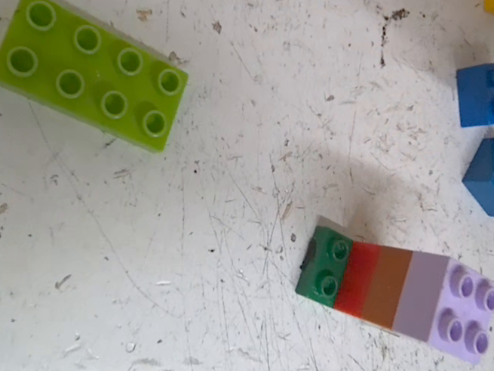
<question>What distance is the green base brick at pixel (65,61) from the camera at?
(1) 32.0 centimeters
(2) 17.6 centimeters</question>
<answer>(2)</answer>
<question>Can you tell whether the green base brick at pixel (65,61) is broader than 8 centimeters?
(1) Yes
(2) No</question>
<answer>(2)</answer>
